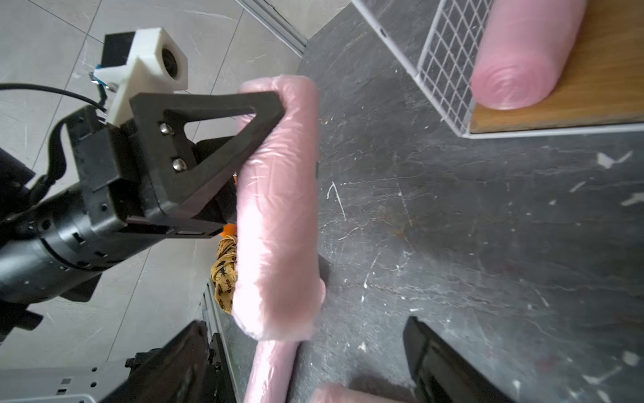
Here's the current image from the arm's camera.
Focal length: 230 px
Find the gripper-frame vertical offset from the pointing axis to the pale pink roll near [531, 30]. (Unit: cm)
=> Looking through the wrist camera, the vertical separation between the gripper's forward line and the pale pink roll near [531, 30] is 11.2 cm up.
How far should I advance the hand so its fingertips are level with the pale pink roll near [531, 30] in cm?
=> The approach depth from the fingertips to the pale pink roll near [531, 30] is about 9.2 cm.
How much do the fingers need to go left or right to get in line with the pale pink roll near [531, 30] in cm?
=> To be in line with the pale pink roll near [531, 30], the fingertips should slide 12.3 cm to the right.
